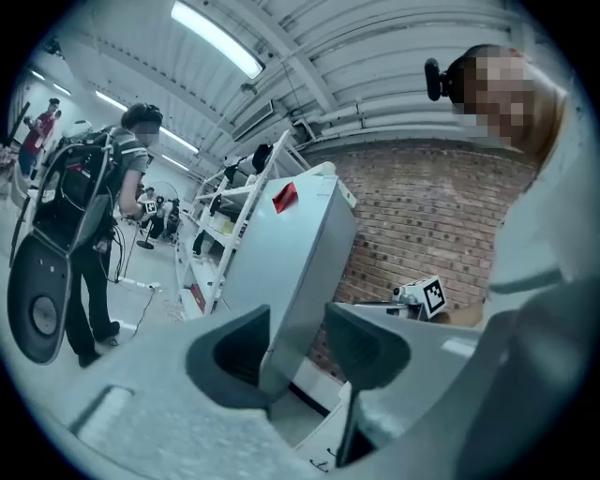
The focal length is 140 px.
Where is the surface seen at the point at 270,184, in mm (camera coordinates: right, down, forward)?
(-197, -351, 877)

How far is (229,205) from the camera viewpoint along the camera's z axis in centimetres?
175.6

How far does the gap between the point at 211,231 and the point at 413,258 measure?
1651 mm

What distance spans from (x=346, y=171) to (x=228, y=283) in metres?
1.45

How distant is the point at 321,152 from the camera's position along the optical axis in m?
1.68

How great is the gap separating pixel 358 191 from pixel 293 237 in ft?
2.92

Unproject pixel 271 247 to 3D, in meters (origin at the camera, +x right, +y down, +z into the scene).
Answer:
(-0.145, 0.044, 0.687)

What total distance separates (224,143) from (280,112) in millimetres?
2208

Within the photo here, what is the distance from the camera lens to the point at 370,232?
1021 mm

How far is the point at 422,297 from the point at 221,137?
3924 millimetres

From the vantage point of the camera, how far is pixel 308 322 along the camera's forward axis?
29.60 inches

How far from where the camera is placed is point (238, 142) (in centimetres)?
224.1

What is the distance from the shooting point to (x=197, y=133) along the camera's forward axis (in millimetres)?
2545

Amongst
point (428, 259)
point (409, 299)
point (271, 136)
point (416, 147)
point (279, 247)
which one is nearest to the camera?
point (409, 299)

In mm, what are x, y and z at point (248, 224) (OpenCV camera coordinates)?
(-331, -87, 871)

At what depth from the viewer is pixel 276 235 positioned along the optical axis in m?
0.69

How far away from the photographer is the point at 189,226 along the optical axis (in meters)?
1.94

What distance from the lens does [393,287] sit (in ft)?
2.66

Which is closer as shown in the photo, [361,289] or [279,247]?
[279,247]

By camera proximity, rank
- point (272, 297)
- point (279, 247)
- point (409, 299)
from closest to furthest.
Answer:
point (409, 299) < point (272, 297) < point (279, 247)

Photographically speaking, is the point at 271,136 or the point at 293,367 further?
the point at 271,136

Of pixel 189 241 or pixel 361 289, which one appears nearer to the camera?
pixel 361 289

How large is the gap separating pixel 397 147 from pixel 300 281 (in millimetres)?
1503
